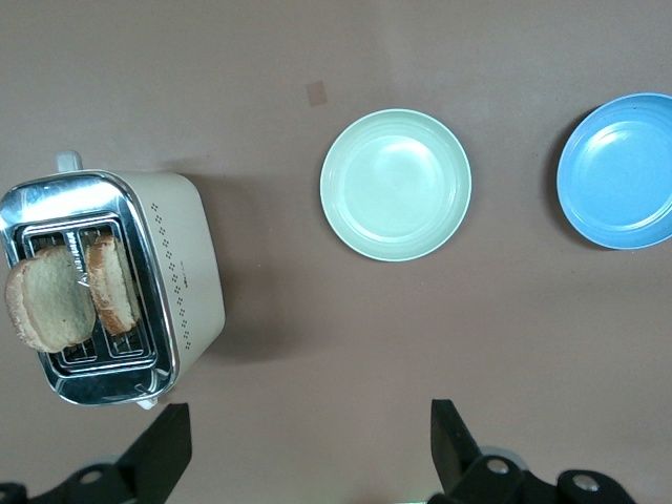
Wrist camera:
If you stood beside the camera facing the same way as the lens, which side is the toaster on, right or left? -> left
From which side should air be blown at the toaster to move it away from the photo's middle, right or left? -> right
